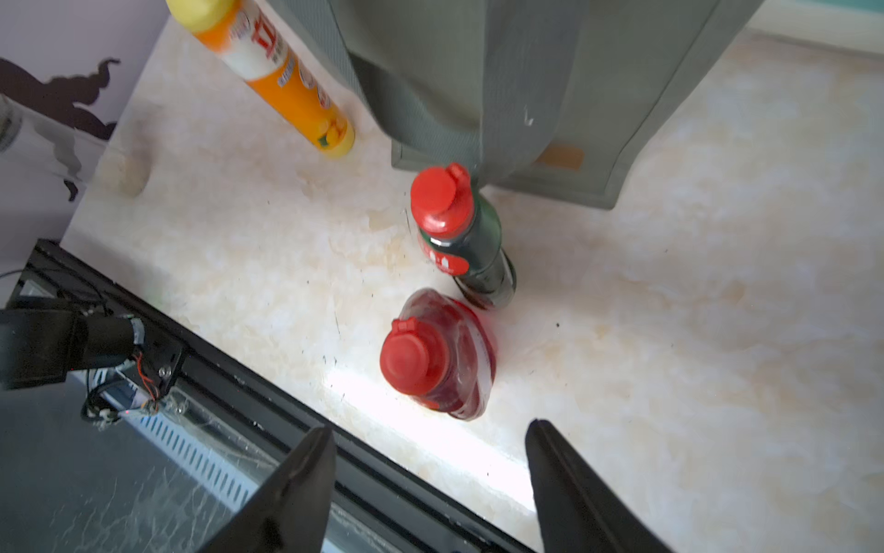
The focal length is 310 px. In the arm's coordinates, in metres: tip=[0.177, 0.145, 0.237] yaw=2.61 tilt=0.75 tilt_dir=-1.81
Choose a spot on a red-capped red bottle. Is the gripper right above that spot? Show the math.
Red-capped red bottle: pixel (437, 352)
Going straight down, the gripper lands at: (470, 402)
Error right in the picture ≈ -0.007 m
Error up in the picture ≈ 0.025 m
Picture right, in the arm's axes = (cos(yaw), sin(yaw)) = (cos(2.61), sin(2.61)) = (-0.862, 0.507)
Picture up, in the arm's axes = (-sin(yaw), cos(yaw)) = (-0.507, -0.862)
Move = error right × picture right + error up × picture up = -0.007 × (-0.862, 0.507) + 0.025 × (-0.507, -0.862) = (-0.007, -0.025) m
New position = tip + move = (0.177, 0.145) + (-0.007, -0.025) = (0.170, 0.120) m
Length of the move = √((-0.007)² + (-0.025)²) = 0.026 m
Lined up (within 0.02 m)? 0.026 ≥ 0.02, so no
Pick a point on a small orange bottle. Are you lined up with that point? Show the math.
Small orange bottle: pixel (231, 26)
Going straight down, the gripper lands at: (470, 402)
Error right in the picture ≈ -0.172 m
Error up in the picture ≈ 0.248 m
Picture right, in the arm's axes = (cos(yaw), sin(yaw)) = (cos(2.61), sin(2.61)) = (-0.862, 0.507)
Picture up, in the arm's axes = (-sin(yaw), cos(yaw)) = (-0.507, -0.862)
Move = error right × picture right + error up × picture up = -0.172 × (-0.862, 0.507) + 0.248 × (-0.507, -0.862) = (0.023, -0.301) m
New position = tip + move = (0.177, 0.145) + (0.023, -0.301) = (0.200, -0.156) m
Length of the move = √(0.023² + (-0.301)²) = 0.302 m
Lined up (within 0.02 m)? 0.302 ≥ 0.02, so no
